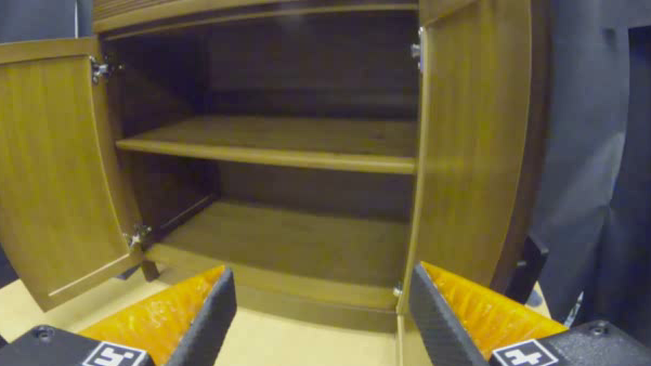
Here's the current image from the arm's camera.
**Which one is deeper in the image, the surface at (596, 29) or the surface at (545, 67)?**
The surface at (596, 29)

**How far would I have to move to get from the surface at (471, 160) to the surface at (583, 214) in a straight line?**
95.1 cm

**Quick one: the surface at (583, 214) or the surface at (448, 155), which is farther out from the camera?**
The surface at (583, 214)

